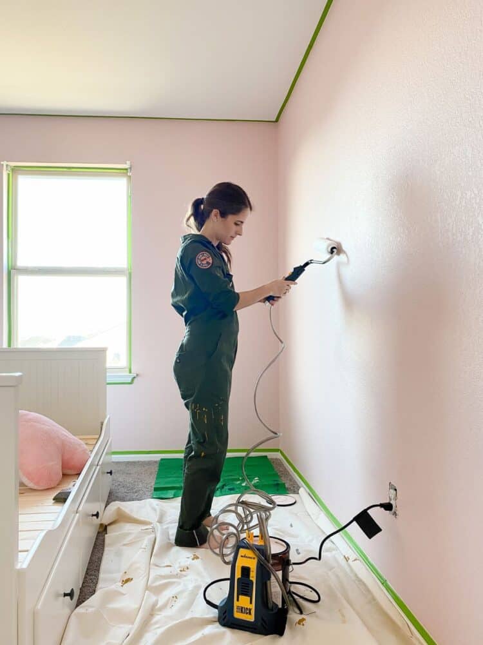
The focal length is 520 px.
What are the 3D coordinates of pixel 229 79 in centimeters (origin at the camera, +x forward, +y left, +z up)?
(295, 7, 139)

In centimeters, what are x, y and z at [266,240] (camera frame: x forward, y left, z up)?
(354, -17, 56)

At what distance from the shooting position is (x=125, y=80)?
297cm

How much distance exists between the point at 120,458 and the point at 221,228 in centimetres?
204

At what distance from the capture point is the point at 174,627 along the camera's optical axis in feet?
4.65

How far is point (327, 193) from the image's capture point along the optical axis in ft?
7.44

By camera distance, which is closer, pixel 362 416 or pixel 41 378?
pixel 362 416

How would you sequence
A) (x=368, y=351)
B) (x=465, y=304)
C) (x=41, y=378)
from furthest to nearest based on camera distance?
(x=41, y=378), (x=368, y=351), (x=465, y=304)

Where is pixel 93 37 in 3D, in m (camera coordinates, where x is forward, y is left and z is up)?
(2.53, 0.73, 1.39)

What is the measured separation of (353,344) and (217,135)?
2163 mm

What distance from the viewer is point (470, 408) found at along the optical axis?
1.14 metres

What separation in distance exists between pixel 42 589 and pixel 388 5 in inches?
73.6

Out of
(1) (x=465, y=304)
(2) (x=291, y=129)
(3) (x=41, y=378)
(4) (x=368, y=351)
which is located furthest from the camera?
(2) (x=291, y=129)

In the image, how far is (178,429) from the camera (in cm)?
346

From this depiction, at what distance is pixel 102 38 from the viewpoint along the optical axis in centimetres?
254

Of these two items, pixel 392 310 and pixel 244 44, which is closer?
pixel 392 310

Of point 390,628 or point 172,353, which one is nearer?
point 390,628

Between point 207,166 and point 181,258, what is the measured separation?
180cm

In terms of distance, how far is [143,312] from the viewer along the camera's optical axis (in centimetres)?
345

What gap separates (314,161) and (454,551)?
1867mm

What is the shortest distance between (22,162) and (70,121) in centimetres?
41

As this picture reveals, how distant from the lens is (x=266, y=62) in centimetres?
276

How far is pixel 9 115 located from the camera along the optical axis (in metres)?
3.39
